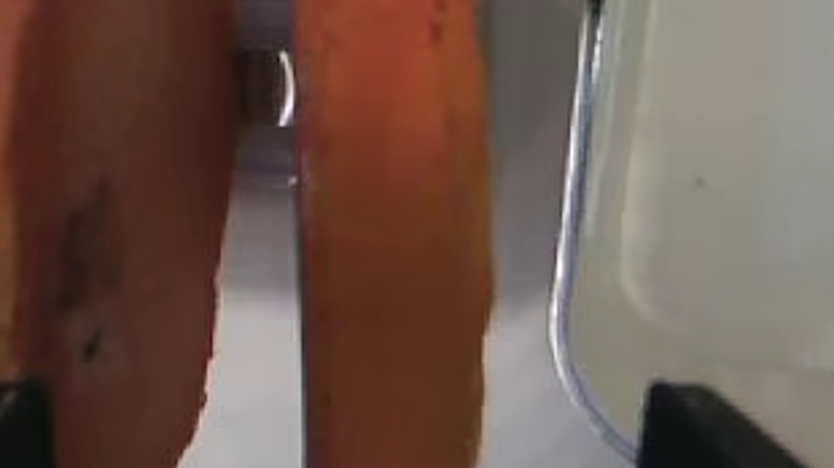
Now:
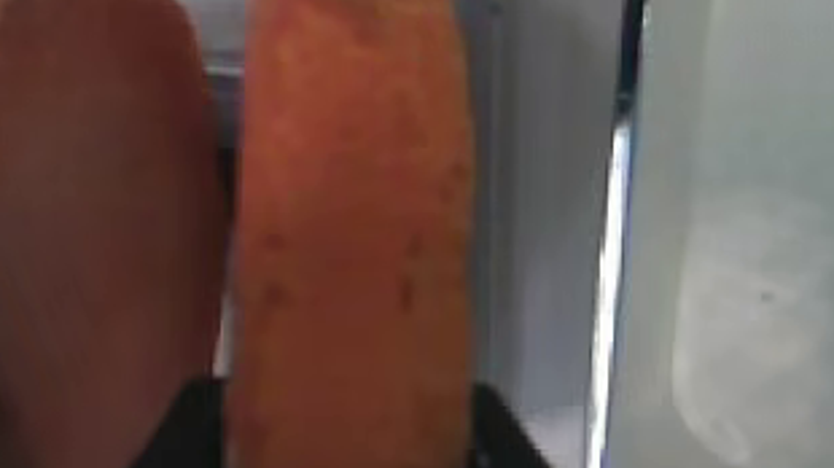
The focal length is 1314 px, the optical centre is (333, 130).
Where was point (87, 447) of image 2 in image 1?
[152, 256]
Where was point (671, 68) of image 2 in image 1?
out of view
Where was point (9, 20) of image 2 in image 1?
out of view
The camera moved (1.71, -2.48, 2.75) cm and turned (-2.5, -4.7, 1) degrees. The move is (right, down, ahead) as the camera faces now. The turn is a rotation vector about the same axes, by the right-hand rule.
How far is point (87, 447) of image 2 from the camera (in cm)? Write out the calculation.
Match in image 1: (152, 256)
Lens distortion: small
Corrected for the turn = (152, 256) rotated by (2.5, 4.7, -1) degrees = (263, 200)
Shift in y = 200 - 447 = -247 px
Pixels from centre = 200 - 130 = 70 px
Depth = (focal length * move down - pixels from centre * move ahead) / shift = (1314 * (-2.48) - 70 * 2.75) / (-247) = (-3258.72 - 192.5) / (-247) = -3451.22 / (-247) = 14.0 cm
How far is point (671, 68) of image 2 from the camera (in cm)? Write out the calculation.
Match in image 1: out of view, so can't triangulate
Depth ~ 17.1 cm
